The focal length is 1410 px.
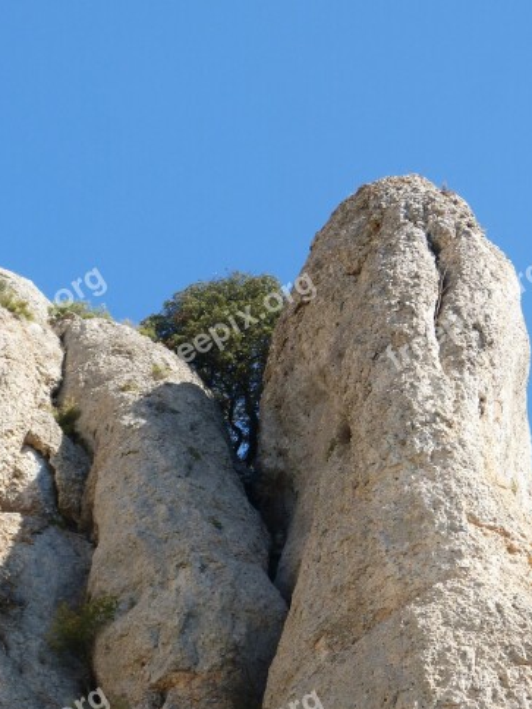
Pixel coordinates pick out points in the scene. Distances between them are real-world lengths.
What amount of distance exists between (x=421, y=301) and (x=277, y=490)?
4.52 m

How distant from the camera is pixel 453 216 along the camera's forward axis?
2263cm

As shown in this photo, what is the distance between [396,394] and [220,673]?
4.36 m

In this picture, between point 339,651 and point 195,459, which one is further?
point 195,459

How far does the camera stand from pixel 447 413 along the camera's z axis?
18.7m

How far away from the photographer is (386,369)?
19.5 metres

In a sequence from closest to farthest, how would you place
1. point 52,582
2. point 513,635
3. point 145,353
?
point 513,635, point 52,582, point 145,353

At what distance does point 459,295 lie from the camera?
21112 millimetres

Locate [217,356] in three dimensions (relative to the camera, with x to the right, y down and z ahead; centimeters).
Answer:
(-98, 4, 2853)

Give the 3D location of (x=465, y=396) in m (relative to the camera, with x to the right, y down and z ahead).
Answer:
(2.71, 0.57, 19.14)

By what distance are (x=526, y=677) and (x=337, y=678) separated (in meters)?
2.26

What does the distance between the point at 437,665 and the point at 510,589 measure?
1614mm

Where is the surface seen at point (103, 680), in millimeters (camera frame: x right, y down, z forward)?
(-2195, 4400, 18961)

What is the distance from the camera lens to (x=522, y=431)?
22899 mm

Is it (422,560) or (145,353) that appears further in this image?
(145,353)

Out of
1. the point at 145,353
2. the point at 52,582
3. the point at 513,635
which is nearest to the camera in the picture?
the point at 513,635

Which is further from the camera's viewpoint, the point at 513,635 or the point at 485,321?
the point at 485,321

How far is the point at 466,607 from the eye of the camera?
53.1 feet

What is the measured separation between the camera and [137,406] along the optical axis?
23.0 meters

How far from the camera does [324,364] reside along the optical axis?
72.7 ft

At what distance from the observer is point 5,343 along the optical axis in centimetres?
2419

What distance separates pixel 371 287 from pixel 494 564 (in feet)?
18.6

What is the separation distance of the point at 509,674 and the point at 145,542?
6.42 meters
